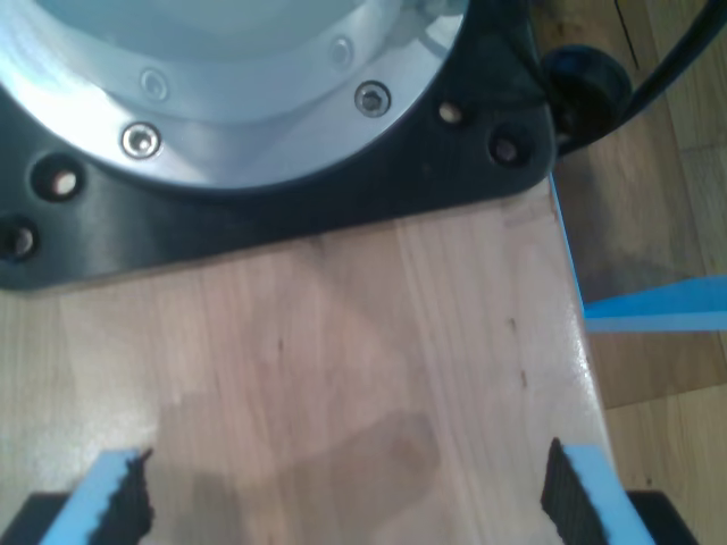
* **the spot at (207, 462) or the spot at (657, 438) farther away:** The spot at (657, 438).
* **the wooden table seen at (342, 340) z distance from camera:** 6.8 inches.
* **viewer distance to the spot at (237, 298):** 6.8 inches.
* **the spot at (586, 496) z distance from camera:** 4.2 inches.
